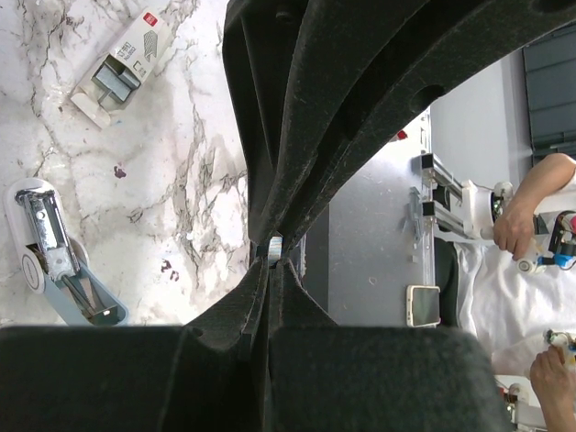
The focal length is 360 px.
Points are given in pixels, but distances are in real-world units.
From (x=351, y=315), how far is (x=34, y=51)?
0.449 meters

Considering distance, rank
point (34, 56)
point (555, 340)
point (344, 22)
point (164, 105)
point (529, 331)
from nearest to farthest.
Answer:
1. point (344, 22)
2. point (34, 56)
3. point (164, 105)
4. point (555, 340)
5. point (529, 331)

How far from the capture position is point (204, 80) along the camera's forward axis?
33.3 centimetres

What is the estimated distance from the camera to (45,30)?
23.1cm

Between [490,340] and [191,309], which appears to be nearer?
[191,309]

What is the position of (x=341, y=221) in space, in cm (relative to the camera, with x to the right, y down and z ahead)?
(7.5, 0.8, 50.4)

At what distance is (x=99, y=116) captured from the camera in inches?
9.67

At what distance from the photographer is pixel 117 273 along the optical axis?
0.835ft

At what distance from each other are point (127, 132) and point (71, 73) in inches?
1.99

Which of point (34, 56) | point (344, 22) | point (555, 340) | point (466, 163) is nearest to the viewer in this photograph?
point (344, 22)

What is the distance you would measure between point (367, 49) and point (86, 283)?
197mm

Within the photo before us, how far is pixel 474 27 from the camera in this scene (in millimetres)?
72

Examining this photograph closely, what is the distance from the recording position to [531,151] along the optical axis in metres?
2.000

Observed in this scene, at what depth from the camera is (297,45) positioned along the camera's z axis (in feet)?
0.256

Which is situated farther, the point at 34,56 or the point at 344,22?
the point at 34,56

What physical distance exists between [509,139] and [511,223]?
1512 millimetres

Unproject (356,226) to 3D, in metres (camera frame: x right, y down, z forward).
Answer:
(0.102, 0.015, 0.539)

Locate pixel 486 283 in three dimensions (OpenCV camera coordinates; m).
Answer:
(0.558, 0.191, 0.997)

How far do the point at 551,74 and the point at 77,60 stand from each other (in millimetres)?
2435

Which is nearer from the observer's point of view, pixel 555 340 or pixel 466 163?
pixel 555 340

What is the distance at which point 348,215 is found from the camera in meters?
0.521

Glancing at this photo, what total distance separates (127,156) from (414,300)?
58.2 centimetres

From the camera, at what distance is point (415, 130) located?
0.792m
